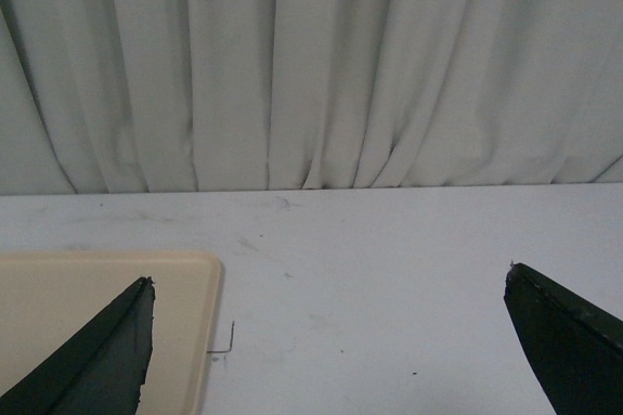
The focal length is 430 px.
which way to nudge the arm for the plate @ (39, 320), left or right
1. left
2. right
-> 1
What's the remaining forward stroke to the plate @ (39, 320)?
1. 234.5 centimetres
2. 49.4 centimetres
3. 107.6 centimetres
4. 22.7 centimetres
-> 4
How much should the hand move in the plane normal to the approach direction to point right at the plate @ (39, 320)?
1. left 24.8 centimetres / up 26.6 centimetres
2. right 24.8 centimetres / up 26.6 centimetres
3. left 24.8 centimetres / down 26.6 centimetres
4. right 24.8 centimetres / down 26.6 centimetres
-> 3
